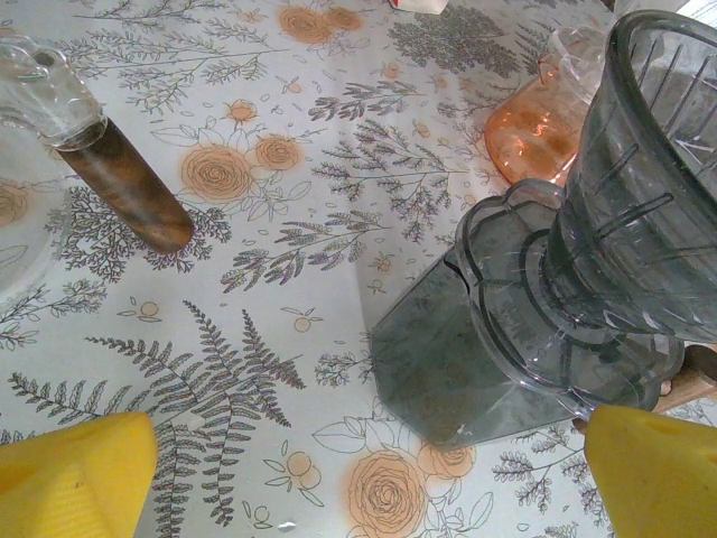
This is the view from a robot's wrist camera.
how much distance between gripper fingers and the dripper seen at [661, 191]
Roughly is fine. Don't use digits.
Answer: three inches
